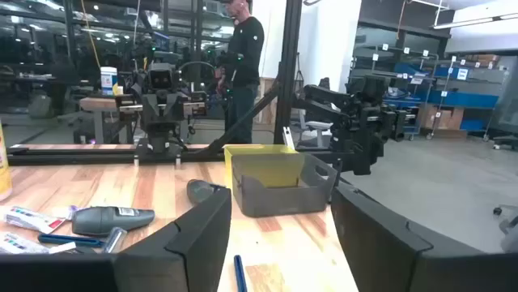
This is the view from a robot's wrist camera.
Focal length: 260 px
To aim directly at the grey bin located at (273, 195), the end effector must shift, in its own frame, down.
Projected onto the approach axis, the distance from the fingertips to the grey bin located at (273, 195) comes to 33 cm.
